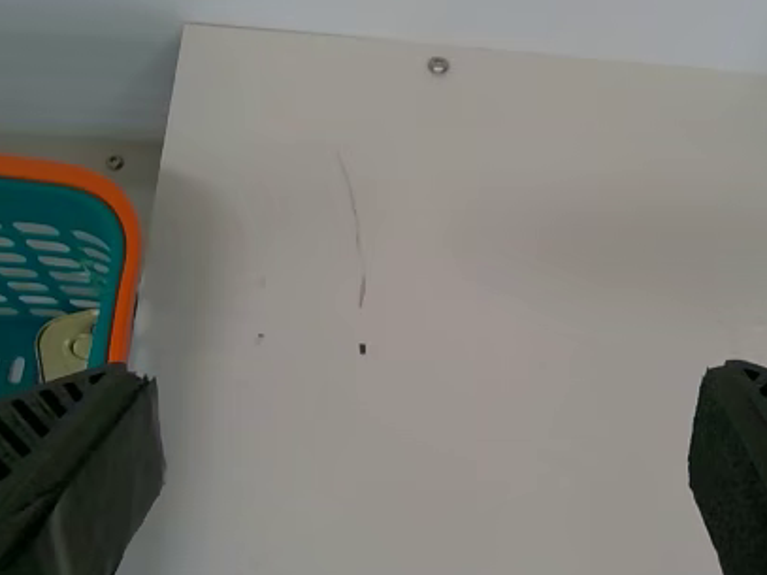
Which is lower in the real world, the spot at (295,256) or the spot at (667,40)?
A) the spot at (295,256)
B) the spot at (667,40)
A) the spot at (295,256)

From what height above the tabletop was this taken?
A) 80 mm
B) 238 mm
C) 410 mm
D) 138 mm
C) 410 mm

